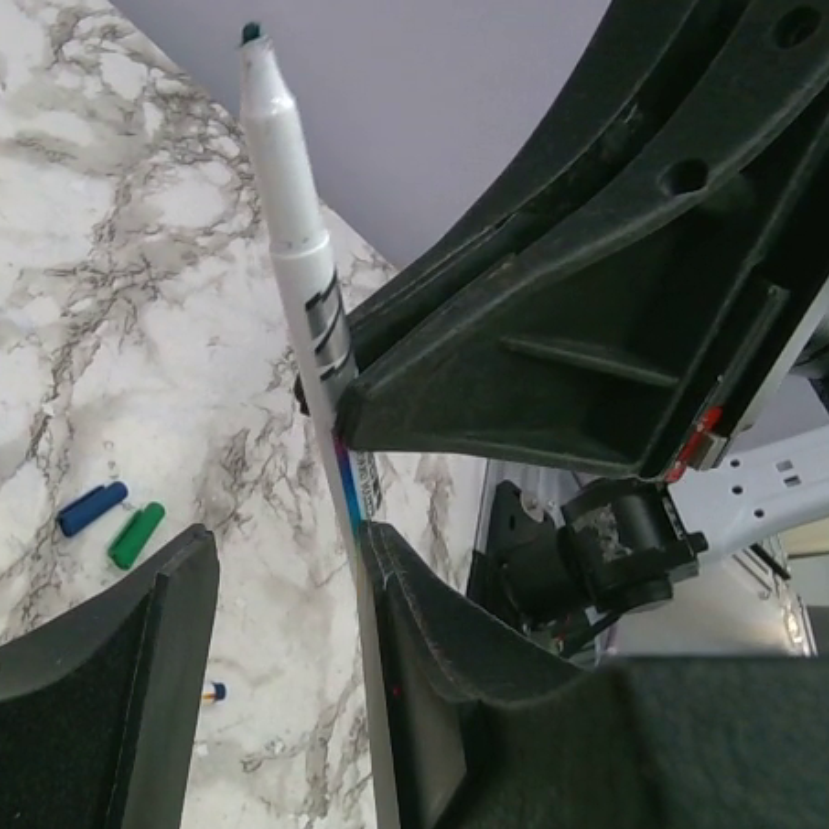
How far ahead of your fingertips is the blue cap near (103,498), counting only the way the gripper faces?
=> The blue cap near (103,498) is 5.4 inches ahead.
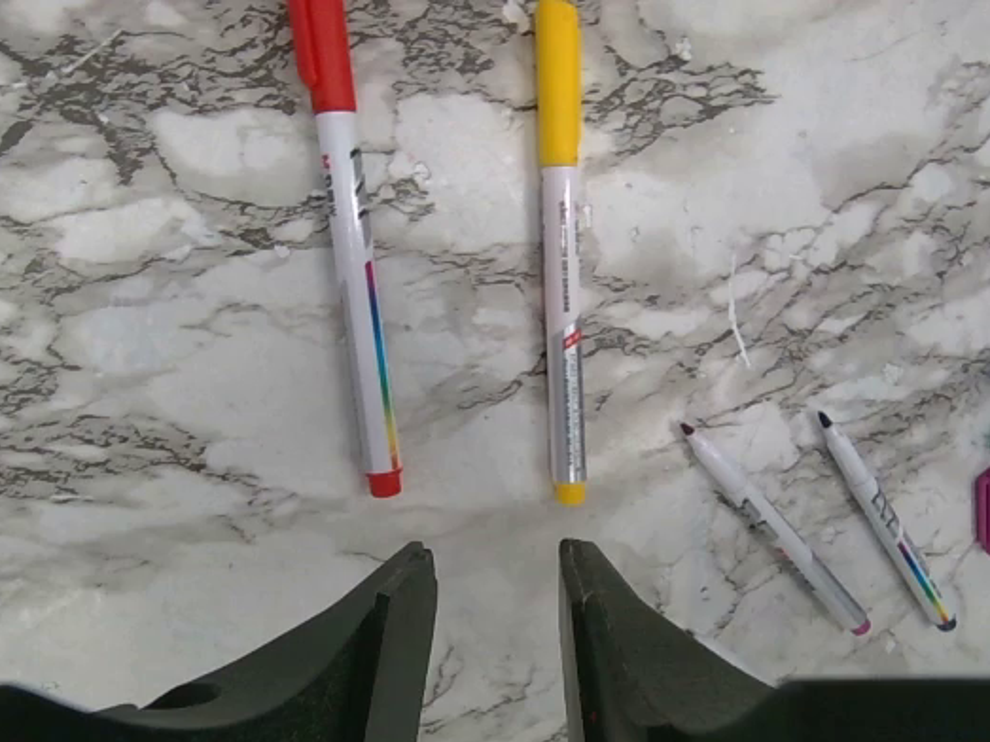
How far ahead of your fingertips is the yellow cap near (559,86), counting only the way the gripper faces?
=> The yellow cap near (559,86) is 4.9 inches ahead.
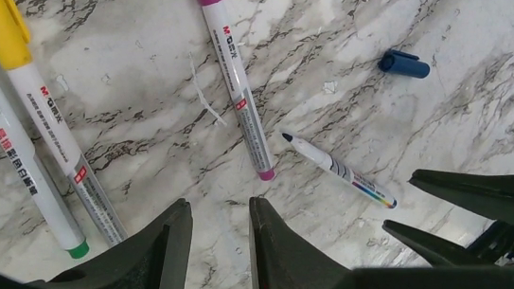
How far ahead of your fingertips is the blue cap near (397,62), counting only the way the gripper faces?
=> The blue cap near (397,62) is 4.4 inches ahead.
